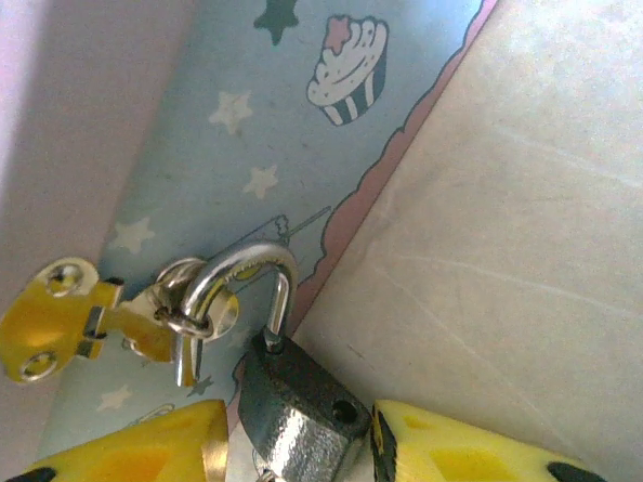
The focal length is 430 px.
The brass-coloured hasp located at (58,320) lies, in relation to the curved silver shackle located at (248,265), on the left side of it in the image.
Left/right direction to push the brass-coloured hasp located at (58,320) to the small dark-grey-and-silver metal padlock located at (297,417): right.
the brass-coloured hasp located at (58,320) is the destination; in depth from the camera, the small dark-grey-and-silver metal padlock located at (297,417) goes closer
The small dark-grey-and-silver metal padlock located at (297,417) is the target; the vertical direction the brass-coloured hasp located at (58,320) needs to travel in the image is down.
